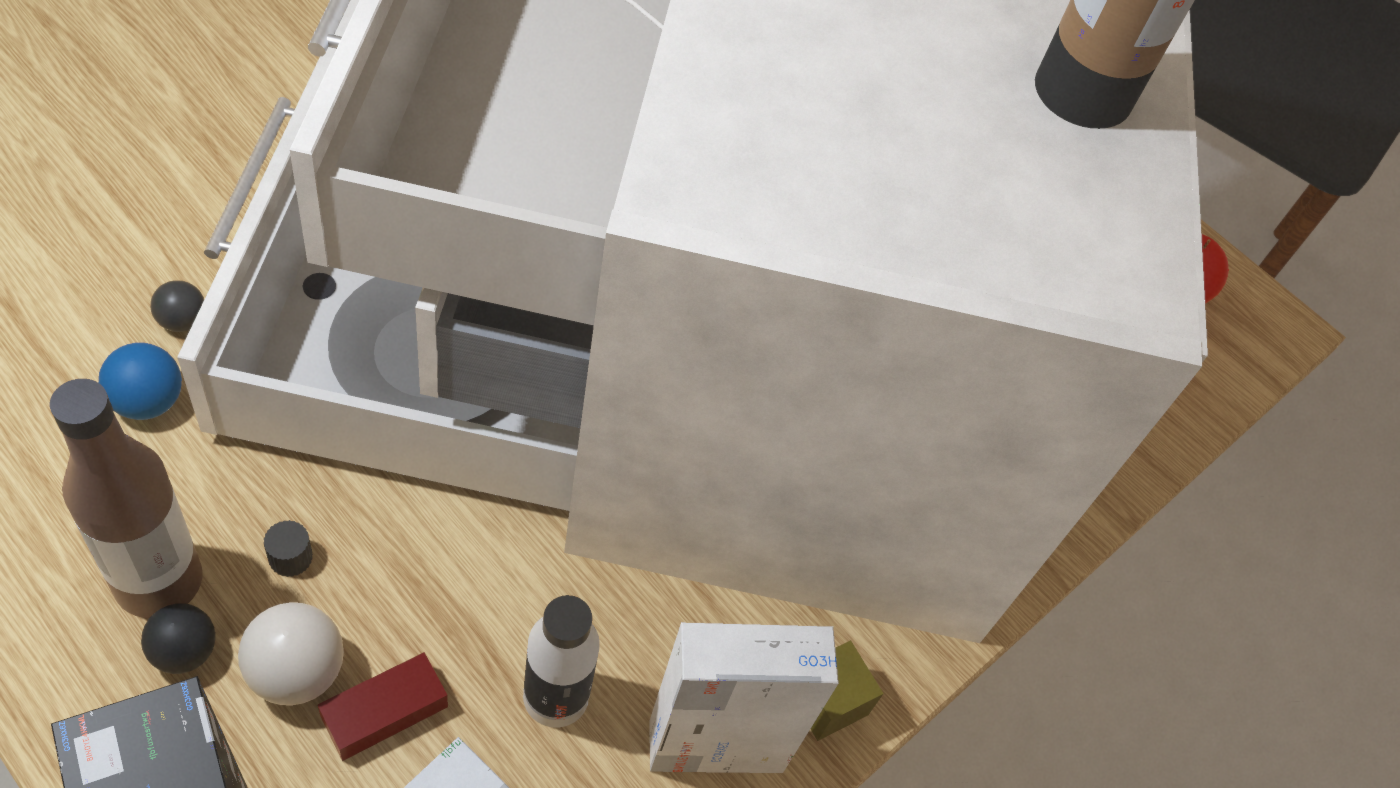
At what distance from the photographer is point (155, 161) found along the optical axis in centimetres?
114.7

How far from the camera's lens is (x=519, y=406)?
898 millimetres

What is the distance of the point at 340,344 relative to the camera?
103.5 cm

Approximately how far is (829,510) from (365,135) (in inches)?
14.65

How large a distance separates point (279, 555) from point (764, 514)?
1.105ft

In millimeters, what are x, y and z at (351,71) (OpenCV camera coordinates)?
(-195, -181, 763)

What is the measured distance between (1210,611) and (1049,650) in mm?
257

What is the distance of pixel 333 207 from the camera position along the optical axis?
760 millimetres

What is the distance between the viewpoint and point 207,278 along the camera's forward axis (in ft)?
3.578

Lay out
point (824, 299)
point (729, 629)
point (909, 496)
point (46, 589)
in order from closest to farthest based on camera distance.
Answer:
1. point (824, 299)
2. point (729, 629)
3. point (909, 496)
4. point (46, 589)

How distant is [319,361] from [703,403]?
0.374 metres

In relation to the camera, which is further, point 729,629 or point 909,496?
point 909,496

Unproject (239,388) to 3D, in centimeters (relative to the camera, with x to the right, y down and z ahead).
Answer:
(-31.8, -0.4, 94.0)

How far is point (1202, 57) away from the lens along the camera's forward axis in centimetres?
185.7

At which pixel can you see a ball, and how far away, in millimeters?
(176, 305), 1030 millimeters

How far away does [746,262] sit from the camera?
0.700 m

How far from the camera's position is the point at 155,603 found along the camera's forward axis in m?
0.917

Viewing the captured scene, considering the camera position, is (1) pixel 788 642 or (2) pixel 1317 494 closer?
(1) pixel 788 642
